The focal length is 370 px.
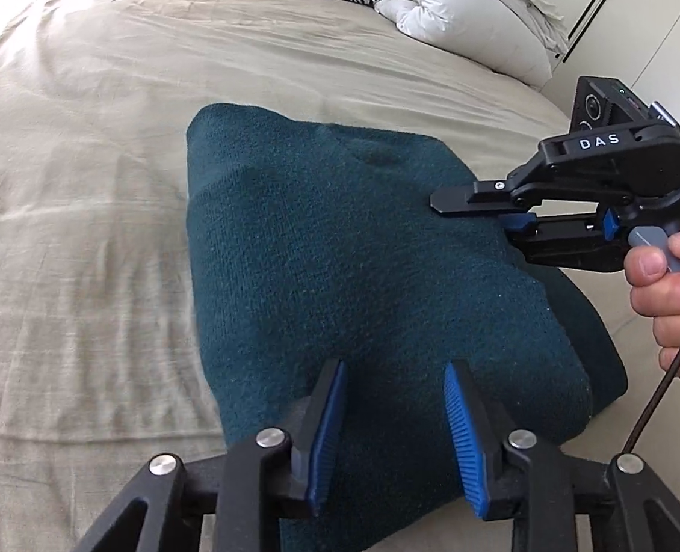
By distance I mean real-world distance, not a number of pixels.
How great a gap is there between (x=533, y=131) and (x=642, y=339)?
0.529 meters

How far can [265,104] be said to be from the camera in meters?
0.356

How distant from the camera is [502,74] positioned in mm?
1048

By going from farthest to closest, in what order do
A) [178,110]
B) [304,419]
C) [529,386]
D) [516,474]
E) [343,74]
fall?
1. [343,74]
2. [178,110]
3. [529,386]
4. [304,419]
5. [516,474]

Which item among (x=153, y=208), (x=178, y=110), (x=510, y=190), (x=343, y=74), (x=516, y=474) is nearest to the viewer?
(x=516, y=474)

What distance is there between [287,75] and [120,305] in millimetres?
384

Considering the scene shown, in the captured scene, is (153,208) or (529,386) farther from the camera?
(153,208)

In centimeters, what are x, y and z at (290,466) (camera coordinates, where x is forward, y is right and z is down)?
(7.4, -1.2, 4.2)

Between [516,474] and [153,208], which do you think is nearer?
[516,474]

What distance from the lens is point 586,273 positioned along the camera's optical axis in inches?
14.13

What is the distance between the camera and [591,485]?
0.055 meters

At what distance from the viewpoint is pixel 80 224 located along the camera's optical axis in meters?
0.188

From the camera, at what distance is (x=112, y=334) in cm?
16.0

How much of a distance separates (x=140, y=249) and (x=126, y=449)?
0.115m

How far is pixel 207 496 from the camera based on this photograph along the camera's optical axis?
0.066m

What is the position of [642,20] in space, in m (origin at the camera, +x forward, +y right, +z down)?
(1.012, 1.437, -1.300)

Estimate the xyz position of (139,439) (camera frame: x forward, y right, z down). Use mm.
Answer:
(134, -91, 71)

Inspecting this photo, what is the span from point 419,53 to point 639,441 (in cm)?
95.0

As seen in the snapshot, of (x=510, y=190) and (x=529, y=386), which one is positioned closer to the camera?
(x=529, y=386)

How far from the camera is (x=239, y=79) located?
38.0 centimetres

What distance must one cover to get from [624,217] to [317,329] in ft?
0.607

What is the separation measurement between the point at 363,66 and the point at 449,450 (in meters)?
0.615

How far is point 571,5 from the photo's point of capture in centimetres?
137.1
